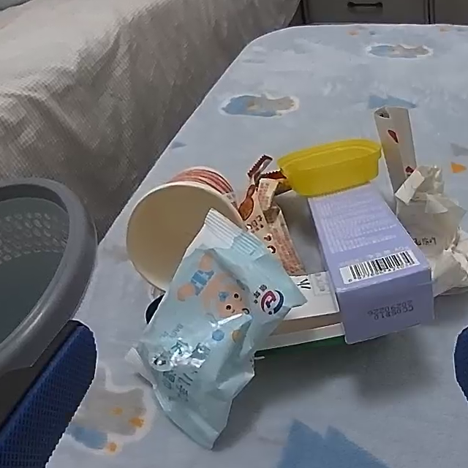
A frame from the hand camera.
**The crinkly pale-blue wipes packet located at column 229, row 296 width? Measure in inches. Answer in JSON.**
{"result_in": 2.1}

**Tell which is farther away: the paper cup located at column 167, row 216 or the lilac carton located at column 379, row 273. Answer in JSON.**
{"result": "paper cup"}

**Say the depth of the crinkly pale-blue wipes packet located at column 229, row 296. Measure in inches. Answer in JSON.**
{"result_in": 8.6}

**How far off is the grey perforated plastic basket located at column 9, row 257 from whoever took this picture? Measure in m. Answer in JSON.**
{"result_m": 0.450}

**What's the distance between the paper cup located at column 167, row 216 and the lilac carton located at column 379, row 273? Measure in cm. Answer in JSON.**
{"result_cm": 12.5}

